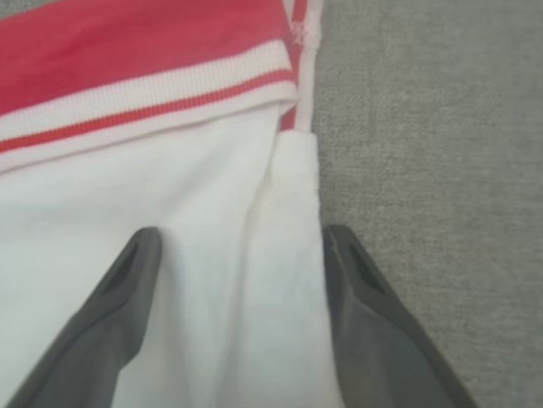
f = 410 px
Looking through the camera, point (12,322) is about 95 millimeters away.
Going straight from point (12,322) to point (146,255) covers 40 millimeters.
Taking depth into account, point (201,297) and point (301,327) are 22 millimeters apart.
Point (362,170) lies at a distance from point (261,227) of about 28 millimeters.
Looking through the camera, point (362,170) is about 100 millimeters away.
